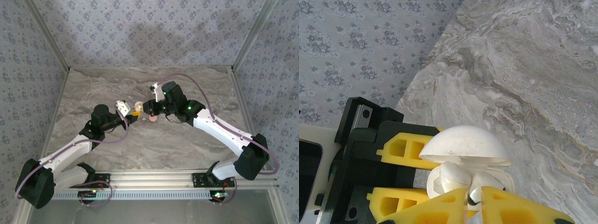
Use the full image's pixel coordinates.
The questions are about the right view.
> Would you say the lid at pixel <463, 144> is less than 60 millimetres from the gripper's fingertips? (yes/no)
Yes.
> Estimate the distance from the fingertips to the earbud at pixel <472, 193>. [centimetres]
0.4 centimetres.
